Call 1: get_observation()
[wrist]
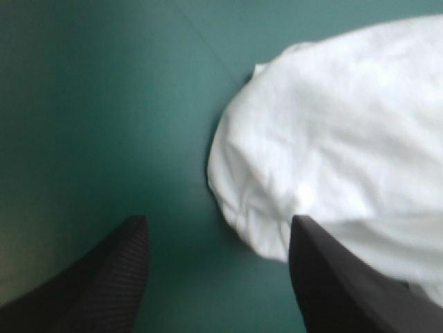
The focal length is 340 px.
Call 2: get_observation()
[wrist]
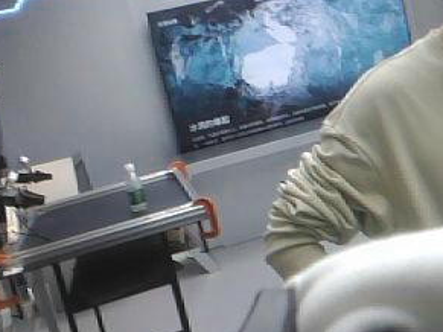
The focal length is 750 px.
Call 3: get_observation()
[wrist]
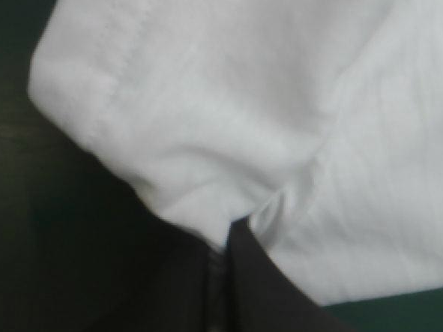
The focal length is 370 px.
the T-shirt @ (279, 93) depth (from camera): 11.0 centimeters
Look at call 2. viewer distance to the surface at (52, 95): 517.2 centimeters
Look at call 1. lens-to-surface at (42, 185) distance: 16.1 centimeters
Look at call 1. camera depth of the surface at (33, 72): 16.9 centimeters
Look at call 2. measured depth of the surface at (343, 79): 511.5 centimeters
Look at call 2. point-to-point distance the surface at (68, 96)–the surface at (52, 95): 10.6 centimeters
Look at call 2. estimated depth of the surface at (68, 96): 517.3 centimeters
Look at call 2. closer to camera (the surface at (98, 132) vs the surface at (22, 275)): The surface at (22, 275)
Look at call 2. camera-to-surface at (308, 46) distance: 509.5 centimeters
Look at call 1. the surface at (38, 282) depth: 15.5 centimeters
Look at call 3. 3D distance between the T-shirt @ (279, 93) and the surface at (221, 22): 2.7 centimeters
